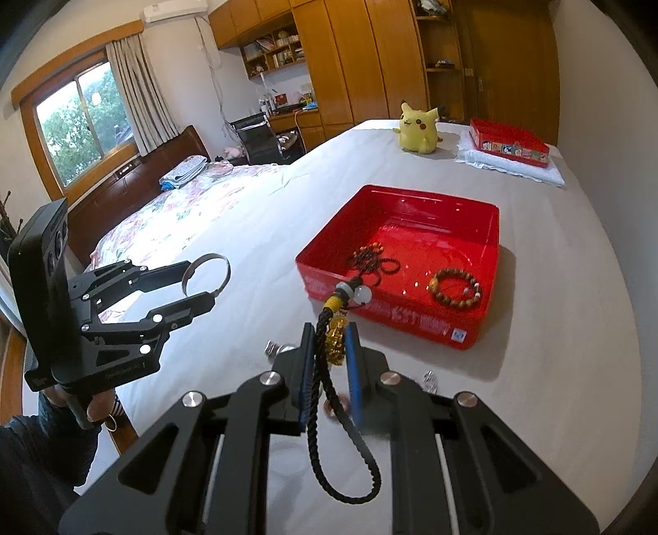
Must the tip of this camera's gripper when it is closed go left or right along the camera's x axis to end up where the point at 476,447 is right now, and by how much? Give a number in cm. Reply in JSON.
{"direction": "right", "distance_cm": 3.7}

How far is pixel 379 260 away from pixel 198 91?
122.77 inches

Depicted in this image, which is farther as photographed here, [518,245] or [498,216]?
[518,245]

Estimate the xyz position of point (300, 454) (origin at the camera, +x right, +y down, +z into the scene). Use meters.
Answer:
(-0.031, 0.193, 0.214)

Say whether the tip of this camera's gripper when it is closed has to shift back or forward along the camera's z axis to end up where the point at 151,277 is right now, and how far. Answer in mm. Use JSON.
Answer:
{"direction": "forward", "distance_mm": 51}

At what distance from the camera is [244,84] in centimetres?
257.5

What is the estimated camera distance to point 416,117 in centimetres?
61.1

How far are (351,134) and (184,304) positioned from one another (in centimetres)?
102.5

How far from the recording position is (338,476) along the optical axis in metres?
0.191

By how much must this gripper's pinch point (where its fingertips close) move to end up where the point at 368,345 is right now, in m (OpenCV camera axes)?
(0.045, 0.054, 0.168)

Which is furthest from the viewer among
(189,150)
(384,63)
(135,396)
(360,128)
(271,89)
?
(271,89)

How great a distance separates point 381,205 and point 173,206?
1.945 metres

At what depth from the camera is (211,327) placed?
1.205 feet

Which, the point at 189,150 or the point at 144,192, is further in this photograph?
the point at 189,150

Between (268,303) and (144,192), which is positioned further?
(144,192)

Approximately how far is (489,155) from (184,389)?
2.823ft

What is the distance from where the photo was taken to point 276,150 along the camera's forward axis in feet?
7.547

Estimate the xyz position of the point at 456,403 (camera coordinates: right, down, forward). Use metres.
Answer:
(0.040, 0.042, 0.064)

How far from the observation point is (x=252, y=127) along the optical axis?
82.30 inches

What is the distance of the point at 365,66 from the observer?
5.416 feet

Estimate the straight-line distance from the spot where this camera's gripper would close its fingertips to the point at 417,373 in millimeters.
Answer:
179

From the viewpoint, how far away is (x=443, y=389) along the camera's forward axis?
0.234 metres

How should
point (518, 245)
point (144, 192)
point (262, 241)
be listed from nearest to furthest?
point (518, 245) < point (262, 241) < point (144, 192)

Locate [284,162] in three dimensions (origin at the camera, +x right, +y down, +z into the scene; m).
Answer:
(-0.465, -1.093, 2.387)

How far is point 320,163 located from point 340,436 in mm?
749

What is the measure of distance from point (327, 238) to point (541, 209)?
48.6cm

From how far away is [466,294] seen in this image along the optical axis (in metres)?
0.308
